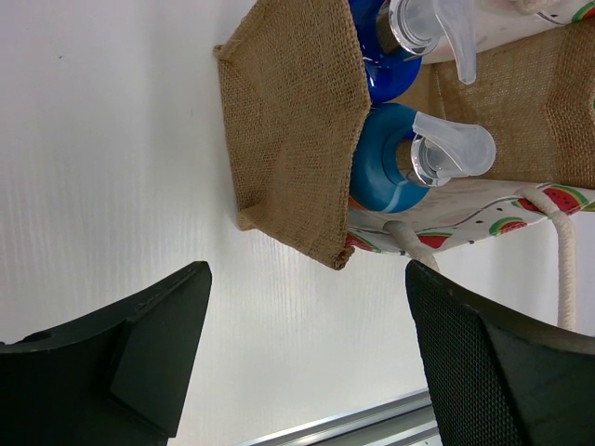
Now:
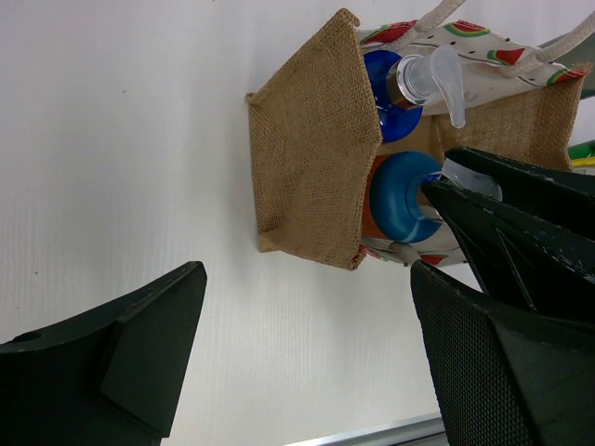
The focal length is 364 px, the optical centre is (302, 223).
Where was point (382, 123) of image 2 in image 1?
[372, 79]
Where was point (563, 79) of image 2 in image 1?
[592, 14]
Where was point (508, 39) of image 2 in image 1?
out of view
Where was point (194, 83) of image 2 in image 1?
[150, 36]
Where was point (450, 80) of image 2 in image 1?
[460, 20]
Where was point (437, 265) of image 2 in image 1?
[439, 249]
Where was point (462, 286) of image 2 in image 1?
on the gripper
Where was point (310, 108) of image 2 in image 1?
[285, 63]
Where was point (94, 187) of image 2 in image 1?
[40, 168]
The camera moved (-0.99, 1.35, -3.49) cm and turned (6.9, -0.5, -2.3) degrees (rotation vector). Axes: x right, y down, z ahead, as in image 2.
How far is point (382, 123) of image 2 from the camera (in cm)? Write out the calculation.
Match in image 1: (372, 79)
Lens distortion: small
With the camera's turn undone = (372, 79) rotated by (-6.9, 0.5, 2.3) degrees = (377, 130)
Disparity in y = 130 - 123 = 7 px, too small to triangulate
Depth ≈ 21.0 cm
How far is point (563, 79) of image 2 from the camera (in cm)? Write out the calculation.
Match in image 1: (592, 14)
Lens distortion: small
With the camera's turn undone = (592, 14) rotated by (-6.9, 0.5, 2.3) degrees = (587, 79)
Disparity in x = 587 - 563 = 24 px
Pixels from centre = 587 - 302 = 285 px
Depth = (focal length · move right - pixels from centre · move ahead) / disparity = (364 · (-0.99) - 285 · (-3.49)) / 24 = (-360.36 - (-994.65)) / 24 = 634.29 / 24 = 26.4 cm
